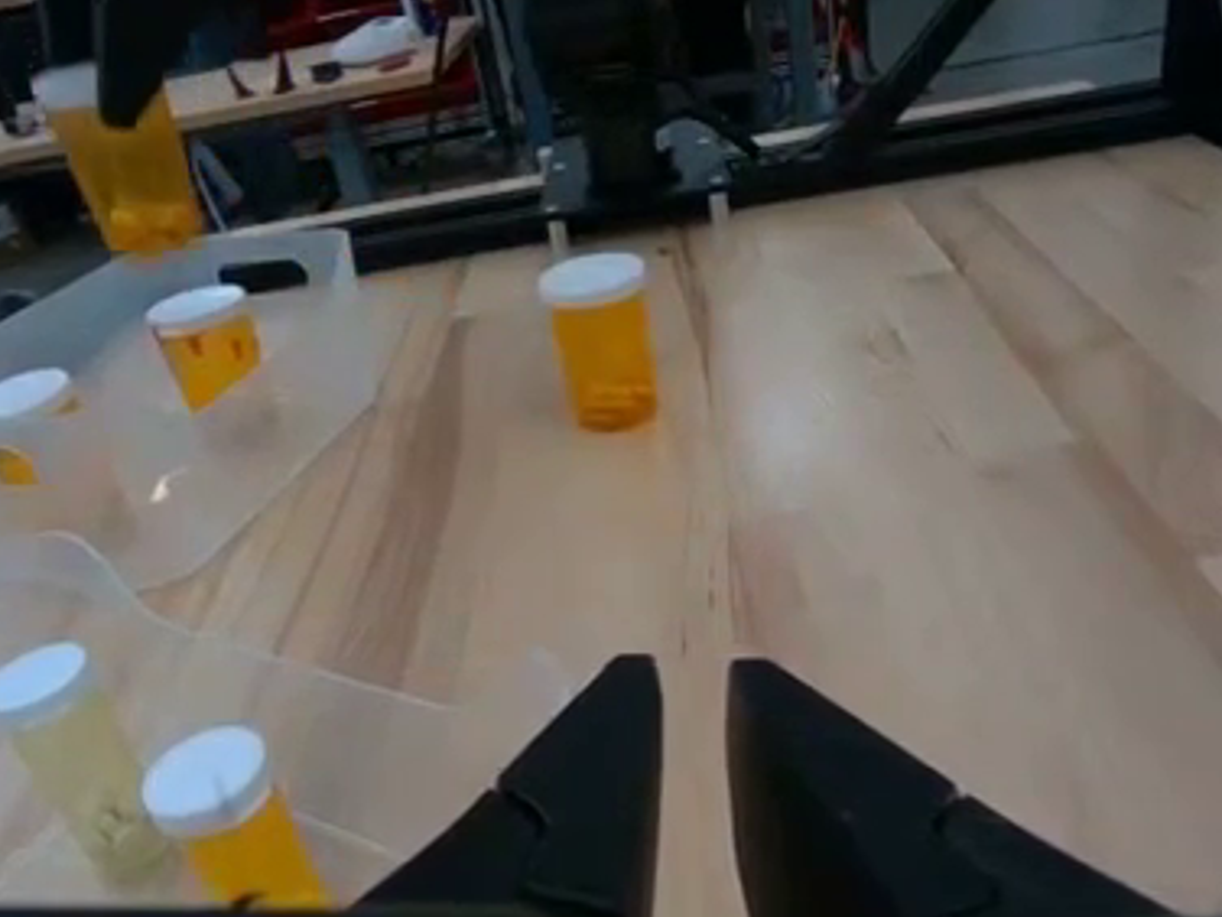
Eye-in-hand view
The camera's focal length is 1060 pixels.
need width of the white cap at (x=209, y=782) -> 1.0 inches.
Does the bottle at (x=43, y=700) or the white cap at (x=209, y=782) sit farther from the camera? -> The bottle.
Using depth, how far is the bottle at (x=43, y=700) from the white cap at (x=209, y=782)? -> 2.7 inches.
